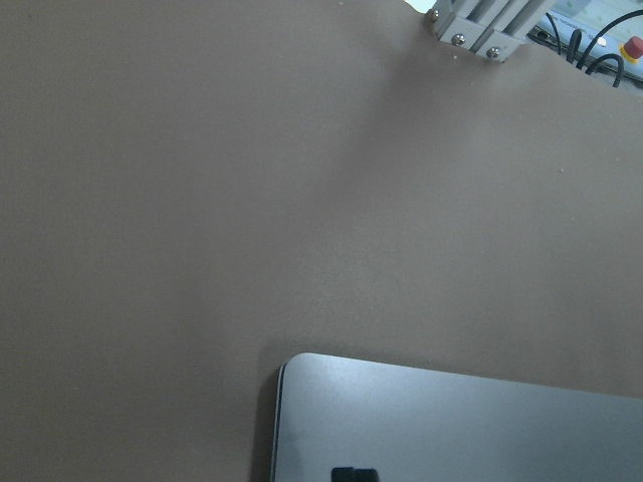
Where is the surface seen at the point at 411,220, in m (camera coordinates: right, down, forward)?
(0.052, -0.014, 0.274)

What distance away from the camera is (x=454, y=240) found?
27.9cm

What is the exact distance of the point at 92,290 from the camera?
193 mm

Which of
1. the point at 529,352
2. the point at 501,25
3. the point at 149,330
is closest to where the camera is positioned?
the point at 149,330

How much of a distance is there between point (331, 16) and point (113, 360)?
263 millimetres

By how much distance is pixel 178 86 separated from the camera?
252 millimetres

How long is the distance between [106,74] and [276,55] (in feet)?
0.33

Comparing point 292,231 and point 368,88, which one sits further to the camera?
point 368,88

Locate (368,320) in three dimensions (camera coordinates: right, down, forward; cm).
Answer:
(2.3, 3.9, 23.5)

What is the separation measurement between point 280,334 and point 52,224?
109 mm

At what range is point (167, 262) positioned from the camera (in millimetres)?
209

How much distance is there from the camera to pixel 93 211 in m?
0.21

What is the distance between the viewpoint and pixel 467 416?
22.4 cm

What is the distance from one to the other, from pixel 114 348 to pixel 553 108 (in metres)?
0.37

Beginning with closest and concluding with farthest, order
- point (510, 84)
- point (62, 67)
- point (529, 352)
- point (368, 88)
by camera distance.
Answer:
point (62, 67) < point (529, 352) < point (368, 88) < point (510, 84)

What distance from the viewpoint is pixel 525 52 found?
0.40 meters

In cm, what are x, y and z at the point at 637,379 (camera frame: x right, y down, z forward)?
(19.5, 8.4, 28.7)

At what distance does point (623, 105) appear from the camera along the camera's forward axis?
427mm

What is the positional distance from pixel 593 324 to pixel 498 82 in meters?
0.19

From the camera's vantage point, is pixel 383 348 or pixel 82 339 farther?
pixel 383 348

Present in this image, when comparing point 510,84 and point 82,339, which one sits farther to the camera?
point 510,84

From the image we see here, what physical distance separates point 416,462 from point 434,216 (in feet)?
0.46

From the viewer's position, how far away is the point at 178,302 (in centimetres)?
20.4
